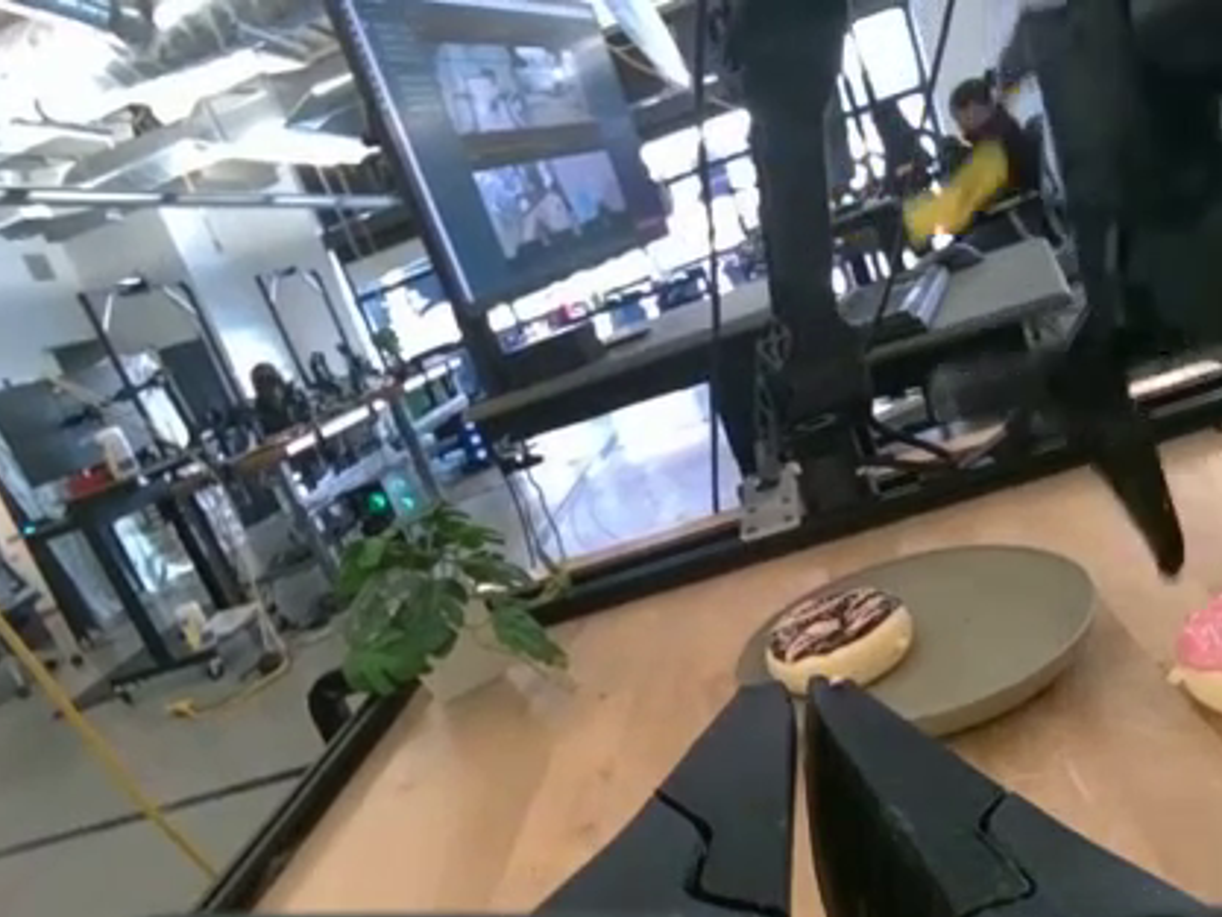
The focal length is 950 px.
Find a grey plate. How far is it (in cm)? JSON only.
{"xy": [1000, 599], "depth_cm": 53.5}
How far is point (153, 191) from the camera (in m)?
4.19
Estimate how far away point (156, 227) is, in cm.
432.3
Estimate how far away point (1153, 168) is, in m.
0.31
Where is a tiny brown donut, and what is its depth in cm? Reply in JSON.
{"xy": [845, 631], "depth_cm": 52.4}
